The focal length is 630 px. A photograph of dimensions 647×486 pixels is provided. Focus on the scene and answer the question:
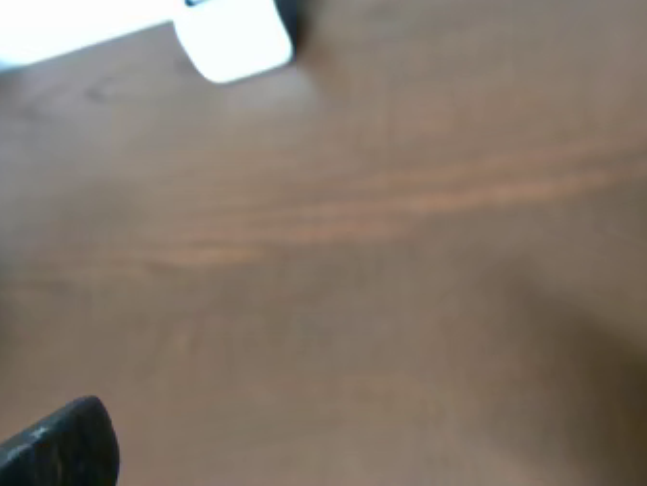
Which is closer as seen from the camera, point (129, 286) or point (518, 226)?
point (518, 226)

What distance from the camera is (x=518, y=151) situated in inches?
14.78

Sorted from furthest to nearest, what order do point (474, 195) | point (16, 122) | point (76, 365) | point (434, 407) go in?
point (16, 122) > point (76, 365) > point (474, 195) > point (434, 407)

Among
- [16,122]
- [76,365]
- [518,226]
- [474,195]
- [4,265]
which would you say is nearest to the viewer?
[518,226]

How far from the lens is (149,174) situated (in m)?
0.526

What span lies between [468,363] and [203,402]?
0.153 metres

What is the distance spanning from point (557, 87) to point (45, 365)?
15.10 inches

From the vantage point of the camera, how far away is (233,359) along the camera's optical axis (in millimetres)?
377

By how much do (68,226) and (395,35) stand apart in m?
0.304

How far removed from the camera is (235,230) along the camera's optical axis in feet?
1.450

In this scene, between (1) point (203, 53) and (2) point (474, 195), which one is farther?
(1) point (203, 53)

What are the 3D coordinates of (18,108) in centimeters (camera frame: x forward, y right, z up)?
(70.1, -31.8, 14.3)

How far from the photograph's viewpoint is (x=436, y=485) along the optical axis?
28.4cm

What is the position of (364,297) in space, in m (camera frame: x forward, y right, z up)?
(0.361, 0.025, -0.031)

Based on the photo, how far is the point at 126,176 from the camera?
53.8cm

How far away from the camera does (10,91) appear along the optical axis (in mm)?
739

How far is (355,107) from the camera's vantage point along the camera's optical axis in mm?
468

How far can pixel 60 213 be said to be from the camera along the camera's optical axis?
1.791 ft

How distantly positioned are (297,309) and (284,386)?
0.157 feet

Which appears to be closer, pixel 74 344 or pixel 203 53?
pixel 74 344

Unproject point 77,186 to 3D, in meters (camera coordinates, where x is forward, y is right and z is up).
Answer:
(0.560, -0.205, 0.049)

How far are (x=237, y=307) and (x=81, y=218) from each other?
197 millimetres

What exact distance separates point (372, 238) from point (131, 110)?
321 millimetres
